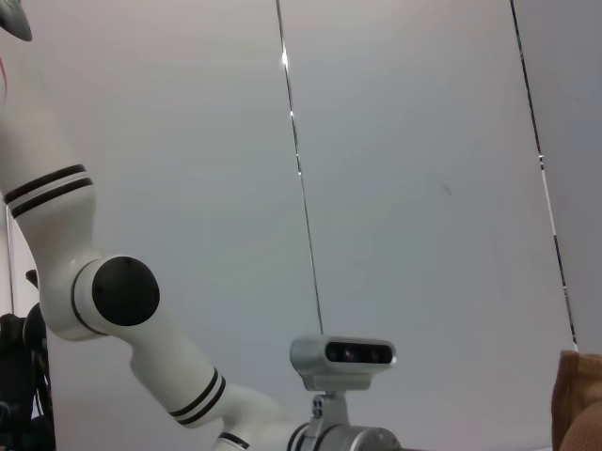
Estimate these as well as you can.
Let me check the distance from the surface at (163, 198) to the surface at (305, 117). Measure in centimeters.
I'd say 24.3cm.
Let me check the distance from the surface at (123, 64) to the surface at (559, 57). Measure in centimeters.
I'd say 64.6cm.
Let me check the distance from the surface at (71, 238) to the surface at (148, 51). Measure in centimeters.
I'd say 44.0cm.
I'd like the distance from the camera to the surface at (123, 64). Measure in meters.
Its depth is about 0.816m.
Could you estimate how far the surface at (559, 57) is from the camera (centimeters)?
I'd estimate 87.2cm.
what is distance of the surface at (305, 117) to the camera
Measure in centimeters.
The depth is 86.2cm.
